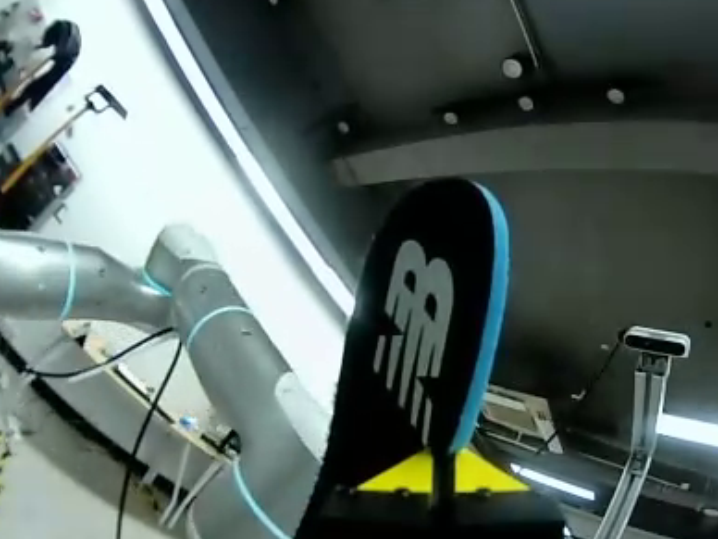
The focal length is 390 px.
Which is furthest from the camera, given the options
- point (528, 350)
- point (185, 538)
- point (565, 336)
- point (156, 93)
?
point (528, 350)

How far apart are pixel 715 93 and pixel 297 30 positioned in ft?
9.766

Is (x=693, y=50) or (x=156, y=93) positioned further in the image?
(x=156, y=93)

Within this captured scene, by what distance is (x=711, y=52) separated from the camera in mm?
980

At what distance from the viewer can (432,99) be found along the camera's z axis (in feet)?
7.960

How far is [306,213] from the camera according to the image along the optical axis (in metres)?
3.212

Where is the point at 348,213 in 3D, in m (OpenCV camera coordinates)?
(-0.099, -0.498, 3.493)

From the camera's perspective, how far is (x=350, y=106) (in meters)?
3.023

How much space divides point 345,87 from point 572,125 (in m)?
1.937

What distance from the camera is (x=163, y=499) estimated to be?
2.550 metres

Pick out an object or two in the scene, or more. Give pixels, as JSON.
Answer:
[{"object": "insole", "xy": [380, 456]}]

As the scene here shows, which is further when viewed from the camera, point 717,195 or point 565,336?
point 565,336

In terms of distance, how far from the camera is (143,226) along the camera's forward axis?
2664 mm

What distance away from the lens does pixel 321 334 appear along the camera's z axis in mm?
3772

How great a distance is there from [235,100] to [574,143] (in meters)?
2.410

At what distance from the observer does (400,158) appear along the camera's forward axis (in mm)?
2567

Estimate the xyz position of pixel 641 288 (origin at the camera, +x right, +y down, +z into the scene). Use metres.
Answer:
(1.867, 0.083, 2.110)

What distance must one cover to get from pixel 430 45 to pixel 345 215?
67.50 inches
